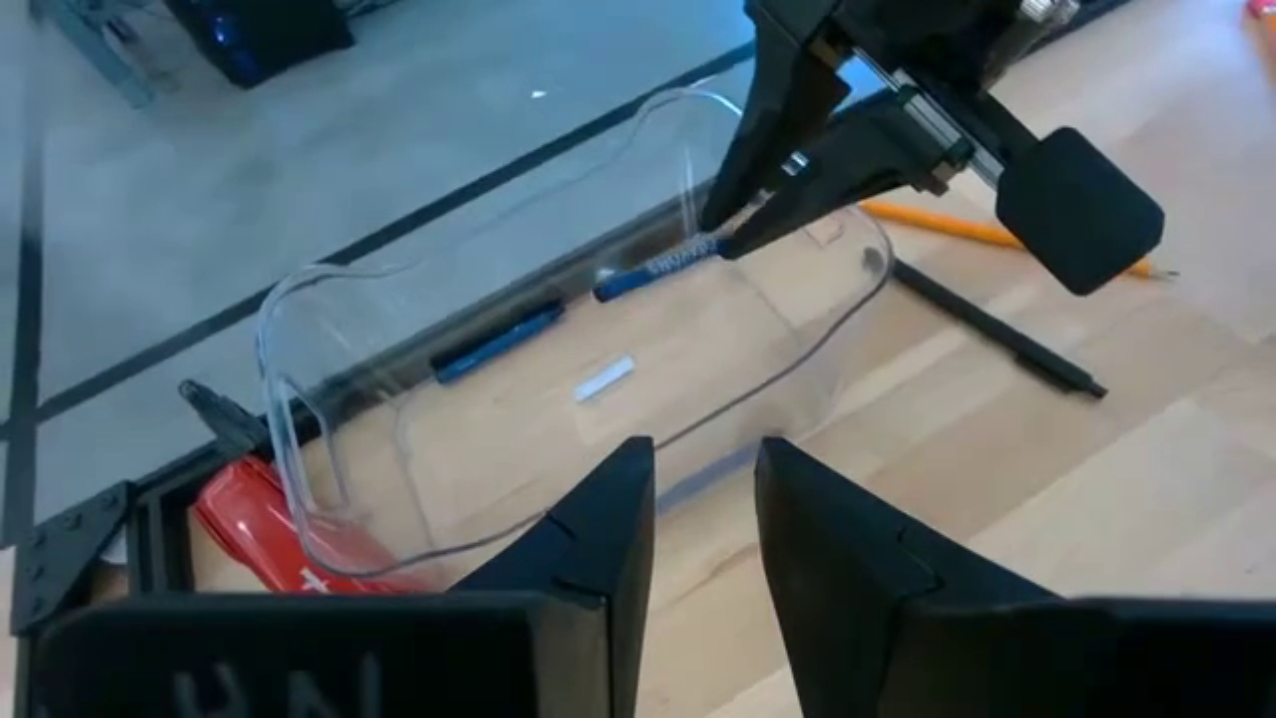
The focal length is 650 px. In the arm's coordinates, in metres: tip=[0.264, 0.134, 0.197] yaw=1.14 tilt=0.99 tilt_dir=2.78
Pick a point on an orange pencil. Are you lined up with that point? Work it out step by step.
Orange pencil: at (898, 212)
Spot straight below the gripper: (719, 695)
Offset right in the image: about 0.131 m
Offset up in the image: about 0.267 m
Image right, in the arm's axes = (cos(yaw), sin(yaw)) = (cos(1.14), sin(1.14)) = (0.418, 0.909)
Image up, in the arm's axes = (-sin(yaw), cos(yaw)) = (-0.909, 0.418)
Move = offset right * image right + offset up * image up = 0.131 * (0.418, 0.909) + 0.267 * (-0.909, 0.418) = (-0.188, 0.231) m
Target = tip + move = (0.264, 0.134) + (-0.188, 0.231) = (0.076, 0.365) m
Distance to move = sqrt((-0.188)^2 + 0.231^2) = 0.298 m
Lined up (within 0.02 m)? 0.298 >= 0.02, so no
